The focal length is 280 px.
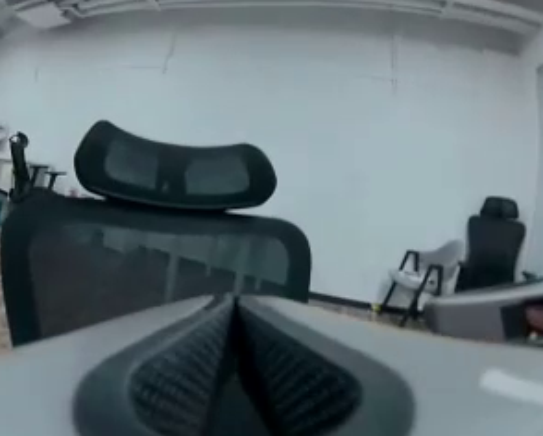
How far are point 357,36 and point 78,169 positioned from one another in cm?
295.3

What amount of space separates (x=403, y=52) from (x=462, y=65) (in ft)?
2.05

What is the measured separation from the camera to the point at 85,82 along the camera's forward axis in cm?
291.4

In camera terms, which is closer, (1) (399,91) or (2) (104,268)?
(2) (104,268)

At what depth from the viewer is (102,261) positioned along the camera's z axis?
37.8cm

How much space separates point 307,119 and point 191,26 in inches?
71.37

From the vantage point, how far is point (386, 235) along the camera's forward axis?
257.1 centimetres

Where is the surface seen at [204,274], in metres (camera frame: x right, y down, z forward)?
(-0.112, 0.098, 0.470)

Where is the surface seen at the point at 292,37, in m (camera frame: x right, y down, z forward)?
(0.276, -1.843, 2.510)

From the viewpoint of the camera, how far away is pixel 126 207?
0.42m

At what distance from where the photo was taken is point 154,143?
488 millimetres

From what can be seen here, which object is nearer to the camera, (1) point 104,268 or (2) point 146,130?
(1) point 104,268

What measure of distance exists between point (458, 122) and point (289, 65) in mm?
1756

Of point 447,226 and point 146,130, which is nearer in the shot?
point 447,226

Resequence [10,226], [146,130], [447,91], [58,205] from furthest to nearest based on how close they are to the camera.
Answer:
[146,130] > [447,91] > [58,205] > [10,226]

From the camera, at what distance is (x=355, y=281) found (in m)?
2.66

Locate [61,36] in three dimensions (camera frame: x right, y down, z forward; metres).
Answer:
(-3.218, -2.713, 2.926)

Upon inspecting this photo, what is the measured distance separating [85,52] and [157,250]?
413.9 centimetres

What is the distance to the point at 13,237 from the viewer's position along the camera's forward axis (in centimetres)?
29.6

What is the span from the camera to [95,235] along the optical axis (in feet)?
1.24

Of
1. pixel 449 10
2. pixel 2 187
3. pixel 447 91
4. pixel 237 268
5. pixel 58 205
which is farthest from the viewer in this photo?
pixel 2 187

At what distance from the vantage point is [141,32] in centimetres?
275.5

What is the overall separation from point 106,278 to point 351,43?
9.672 ft
